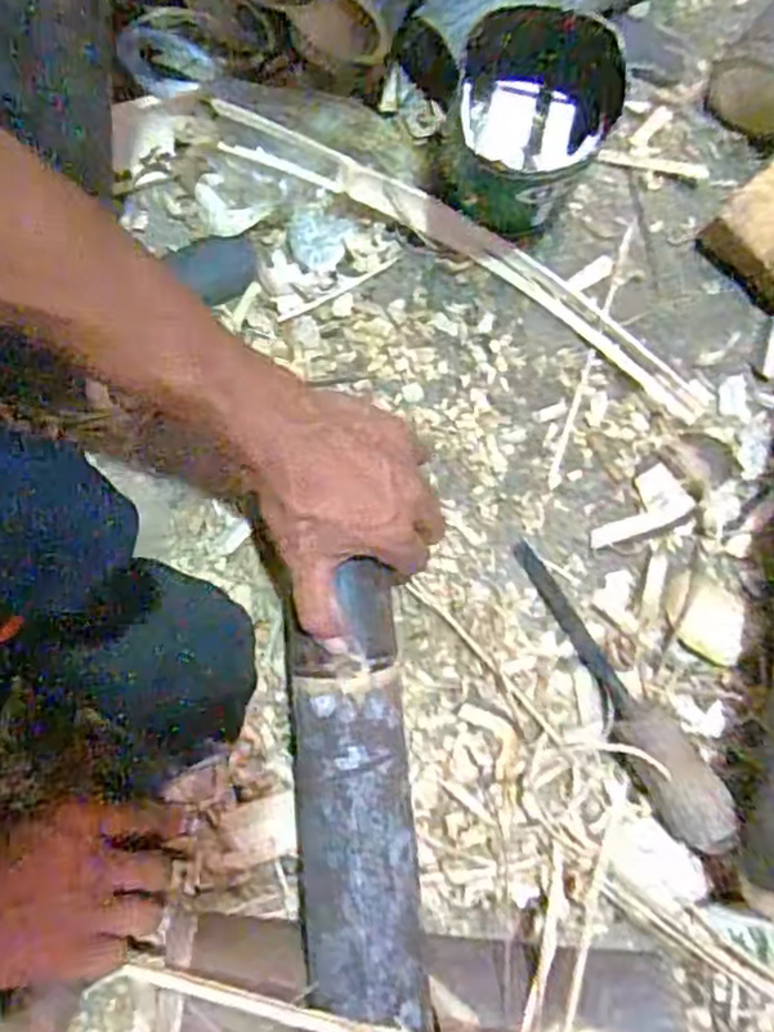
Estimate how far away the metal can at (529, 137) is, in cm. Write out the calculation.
Opposite edges: (568, 9), (503, 238)
Physical size ≈ 15.1 cm
Apparent size = √((568 − 503)² + (238 − 9)²) = 238 px
Focal length ≈ 800 px
Distance = focal length × physical size ÷ apparent size = 800 × 15.1 ÷ 238 = 50.8 cm
